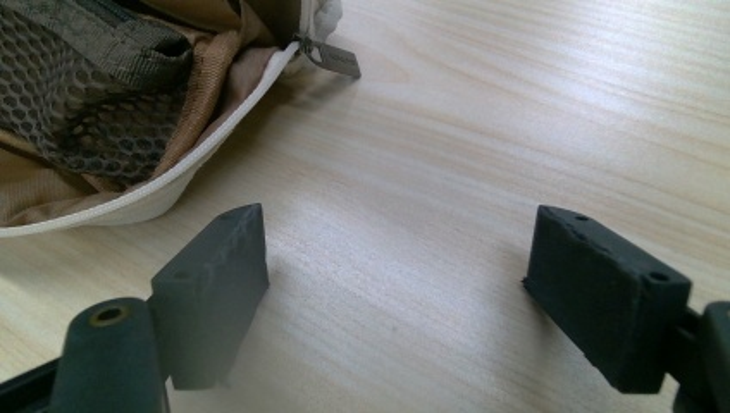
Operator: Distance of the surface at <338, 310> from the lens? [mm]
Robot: Looks like 110 mm.
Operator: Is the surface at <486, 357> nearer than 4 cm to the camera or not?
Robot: no
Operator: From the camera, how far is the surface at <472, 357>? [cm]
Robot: It's about 10.4 cm away.
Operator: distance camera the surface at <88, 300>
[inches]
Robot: Roughly 4.6 in.
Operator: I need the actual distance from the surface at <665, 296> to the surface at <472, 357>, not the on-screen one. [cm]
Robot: Roughly 5.3 cm in a straight line.
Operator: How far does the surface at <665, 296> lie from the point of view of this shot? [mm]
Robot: It's 63 mm away.
